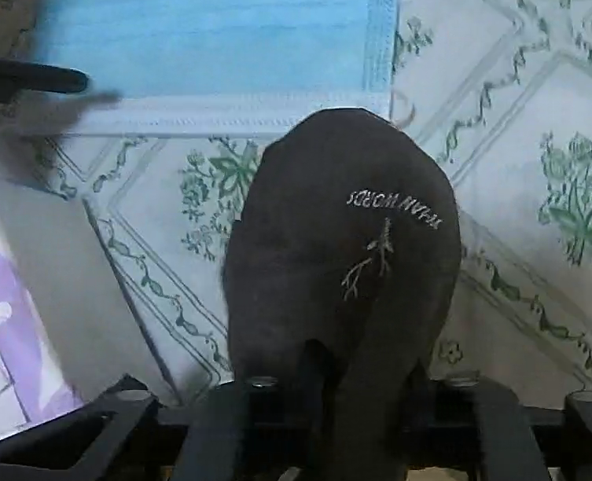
In camera coordinates, the dark grey sock at (x=352, y=270) has a depth of 5.8 inches.
The segment joining the dark grey sock at (x=352, y=270) and point (x=329, y=193) has a length of 1.1 inches.
In this image, the depth of point (x=556, y=193) is roughly 7.4 inches.
The distance between the lens and point (x=476, y=10) is 7.9 inches.
Checking point (x=3, y=38) against point (x=45, y=467), the one with less depth is point (x=45, y=467).
In this image, the depth of point (x=329, y=193) is roughly 6.4 inches.
Point (x=151, y=296) sits 8.9 inches from the camera.
